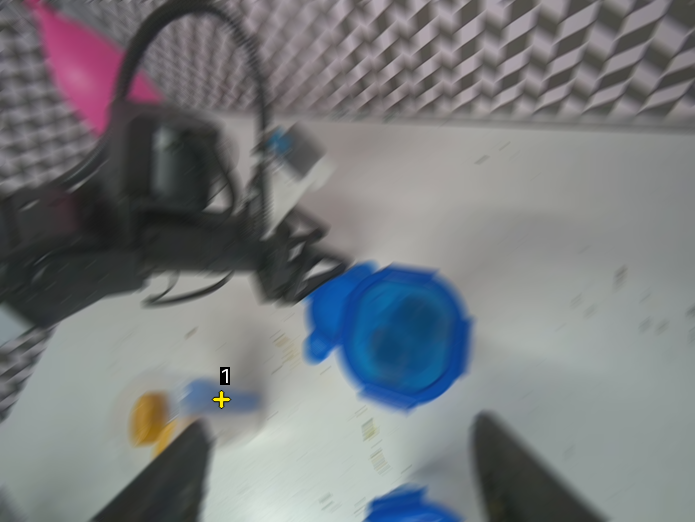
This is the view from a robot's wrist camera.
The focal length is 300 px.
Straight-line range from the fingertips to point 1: 9.8 inches.
